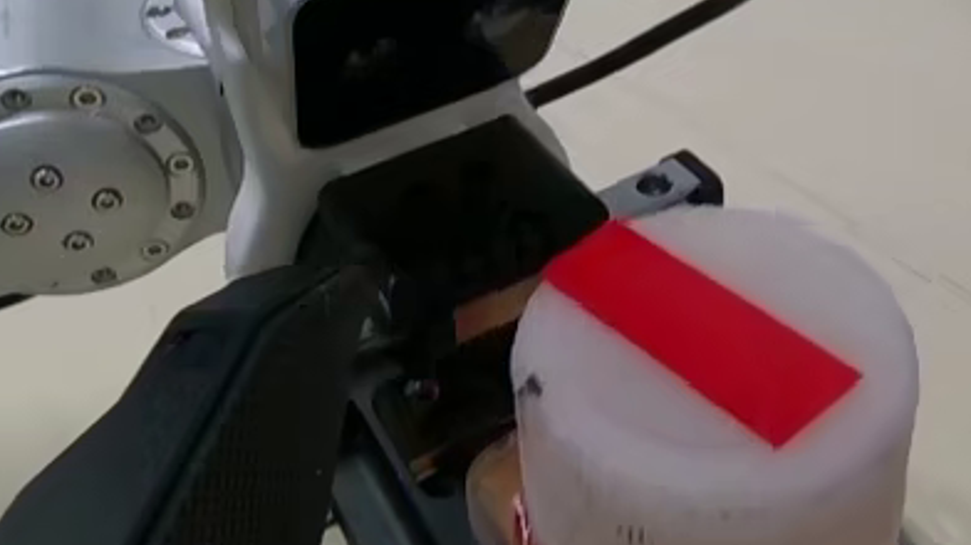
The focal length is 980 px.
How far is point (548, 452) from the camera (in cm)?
9.6
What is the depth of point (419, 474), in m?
0.134
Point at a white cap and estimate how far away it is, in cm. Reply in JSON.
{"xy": [712, 543], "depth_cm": 8.9}
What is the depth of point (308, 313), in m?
0.082
